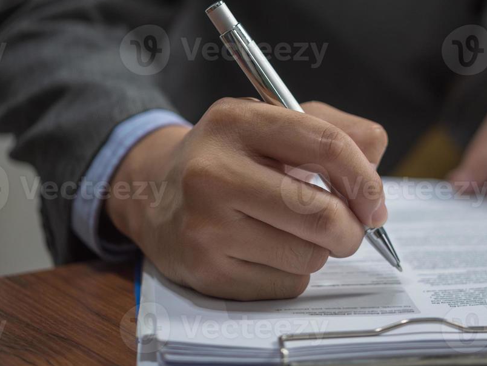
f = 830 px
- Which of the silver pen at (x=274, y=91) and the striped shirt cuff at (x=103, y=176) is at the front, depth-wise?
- the silver pen
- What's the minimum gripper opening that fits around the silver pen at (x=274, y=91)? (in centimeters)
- around 1.0 cm
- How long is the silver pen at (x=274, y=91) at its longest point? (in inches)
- around 5.0 in
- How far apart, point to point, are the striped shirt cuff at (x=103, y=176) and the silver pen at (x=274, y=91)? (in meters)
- around 0.105 m
